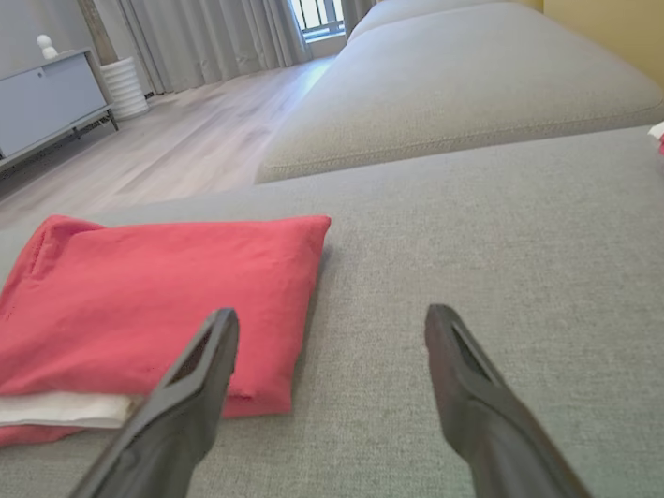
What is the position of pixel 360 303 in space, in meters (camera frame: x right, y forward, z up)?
(0.015, 0.240, -0.029)

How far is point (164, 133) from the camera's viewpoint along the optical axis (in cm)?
262.6

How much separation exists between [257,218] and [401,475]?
0.801 feet

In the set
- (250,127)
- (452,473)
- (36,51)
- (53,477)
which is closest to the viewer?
(452,473)

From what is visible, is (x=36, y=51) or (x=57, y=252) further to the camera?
(x=36, y=51)

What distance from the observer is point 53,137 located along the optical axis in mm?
2487

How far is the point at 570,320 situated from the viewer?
0.203 m

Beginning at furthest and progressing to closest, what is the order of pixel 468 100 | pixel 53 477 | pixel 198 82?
pixel 198 82 → pixel 468 100 → pixel 53 477

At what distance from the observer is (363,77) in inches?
32.30

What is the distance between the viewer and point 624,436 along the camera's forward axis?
0.156 meters

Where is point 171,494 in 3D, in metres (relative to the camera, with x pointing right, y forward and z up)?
(-0.024, 0.067, -0.037)

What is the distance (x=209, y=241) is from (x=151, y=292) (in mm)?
48

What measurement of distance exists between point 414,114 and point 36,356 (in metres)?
0.524

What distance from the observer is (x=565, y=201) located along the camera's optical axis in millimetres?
290

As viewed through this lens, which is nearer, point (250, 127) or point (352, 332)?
point (352, 332)

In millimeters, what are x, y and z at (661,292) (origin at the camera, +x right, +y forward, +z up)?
(149, 207, -20)

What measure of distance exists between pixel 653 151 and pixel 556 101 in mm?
255

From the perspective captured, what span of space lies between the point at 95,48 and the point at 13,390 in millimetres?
3696

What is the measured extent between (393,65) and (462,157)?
1.628 ft

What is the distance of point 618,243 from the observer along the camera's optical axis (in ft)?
0.794

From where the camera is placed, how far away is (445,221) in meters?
0.295

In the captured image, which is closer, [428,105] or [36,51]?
[428,105]

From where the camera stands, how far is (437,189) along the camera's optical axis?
1.129 ft
